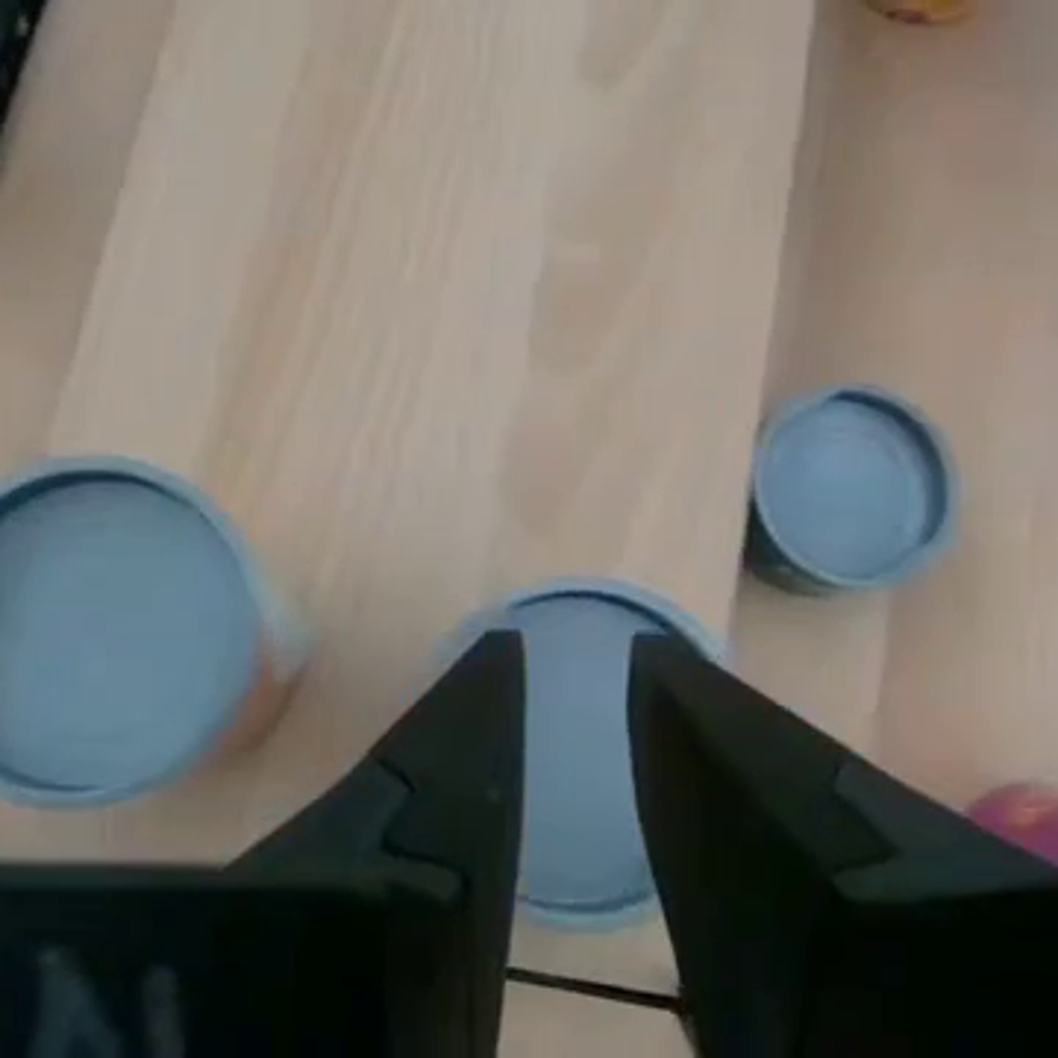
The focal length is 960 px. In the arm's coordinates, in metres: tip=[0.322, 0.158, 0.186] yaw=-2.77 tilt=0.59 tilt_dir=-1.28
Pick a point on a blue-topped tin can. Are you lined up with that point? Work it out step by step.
Blue-topped tin can: at (568, 733)
Going straight down, the gripper lands at: (477, 728)
Error right in the picture ≈ 0.012 m
Error up in the picture ≈ -0.002 m
Picture right, in the arm's axes = (cos(yaw), sin(yaw)) = (cos(-2.77), sin(-2.77)) = (-0.932, -0.363)
Picture up, in the arm's axes = (-sin(yaw), cos(yaw)) = (0.363, -0.932)
Move = error right * picture right + error up * picture up = 0.012 * (-0.932, -0.363) + (-0.002) * (0.363, -0.932) = (-0.012, -0.002) m
Target = tip + move = (0.322, 0.158) + (-0.012, -0.002) = (0.310, 0.156) m
Length of the move = sqrt((-0.012)^2 + (-0.002)^2) = 0.012 m
Lined up (within 0.02 m)? 0.012 < 0.02, so yes
